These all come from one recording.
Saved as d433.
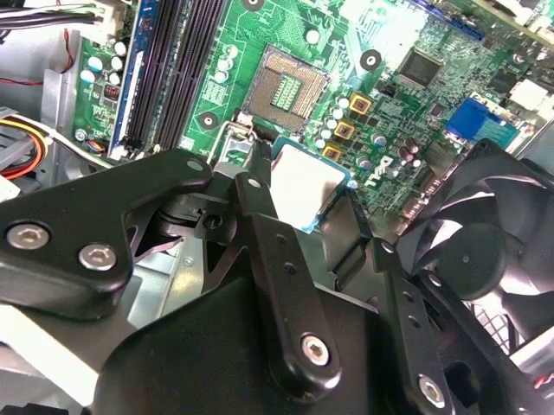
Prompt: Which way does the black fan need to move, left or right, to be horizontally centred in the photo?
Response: left

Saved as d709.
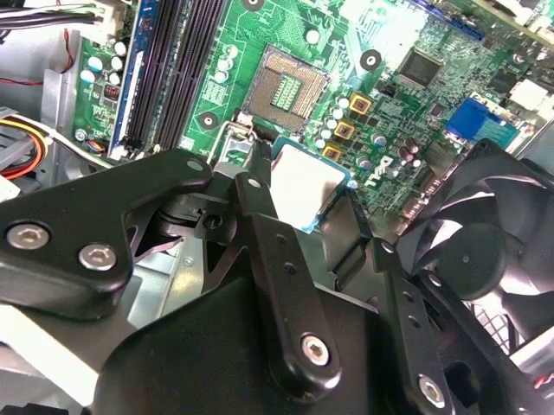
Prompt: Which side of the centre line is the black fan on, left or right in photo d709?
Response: right

